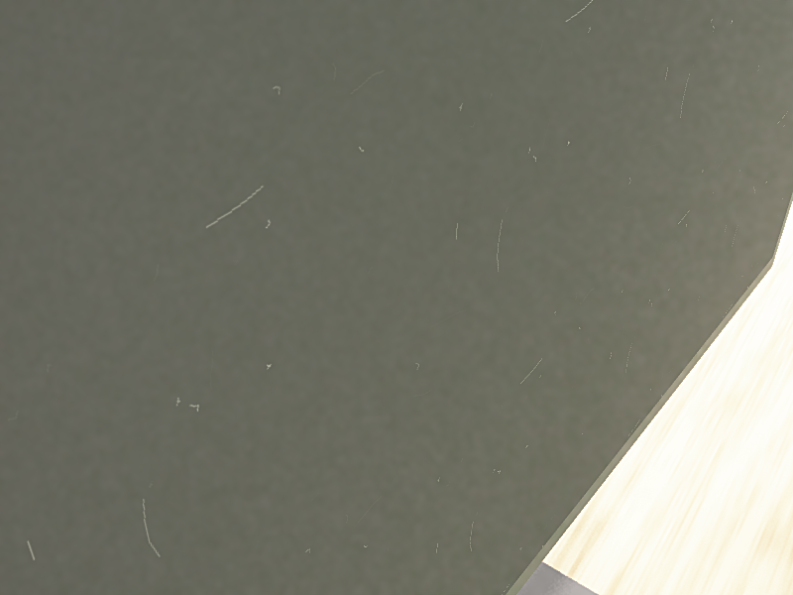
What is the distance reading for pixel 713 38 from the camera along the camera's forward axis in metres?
0.26

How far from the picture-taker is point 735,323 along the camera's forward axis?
1.968ft

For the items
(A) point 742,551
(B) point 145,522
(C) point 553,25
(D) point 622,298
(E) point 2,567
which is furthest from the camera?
(A) point 742,551

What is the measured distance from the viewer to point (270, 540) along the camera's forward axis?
170 mm

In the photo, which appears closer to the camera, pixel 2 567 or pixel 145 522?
pixel 2 567

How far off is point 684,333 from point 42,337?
310mm

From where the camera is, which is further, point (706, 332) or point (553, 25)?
point (706, 332)

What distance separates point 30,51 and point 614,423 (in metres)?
0.28

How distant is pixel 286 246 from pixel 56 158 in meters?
0.04

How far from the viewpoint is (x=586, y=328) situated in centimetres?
27.1

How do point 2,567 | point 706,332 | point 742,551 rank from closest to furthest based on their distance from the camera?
point 2,567 < point 706,332 < point 742,551

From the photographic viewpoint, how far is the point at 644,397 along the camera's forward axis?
0.36m

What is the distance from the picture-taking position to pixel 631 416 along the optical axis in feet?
1.17

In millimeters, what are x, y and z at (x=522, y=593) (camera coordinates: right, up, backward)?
(57, -134, -424)

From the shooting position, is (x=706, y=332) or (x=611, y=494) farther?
(x=611, y=494)

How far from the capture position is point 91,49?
99 millimetres

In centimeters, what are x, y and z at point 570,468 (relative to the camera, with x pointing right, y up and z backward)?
(5.9, -5.8, -31.5)

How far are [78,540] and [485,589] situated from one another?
18.5cm

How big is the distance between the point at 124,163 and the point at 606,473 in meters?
0.29

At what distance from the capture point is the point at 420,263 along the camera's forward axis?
0.18 meters

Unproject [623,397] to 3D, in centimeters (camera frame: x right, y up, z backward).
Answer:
(8.2, -3.6, -33.6)

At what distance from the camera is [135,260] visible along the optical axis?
0.12 metres

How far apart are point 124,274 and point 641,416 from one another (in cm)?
29.2
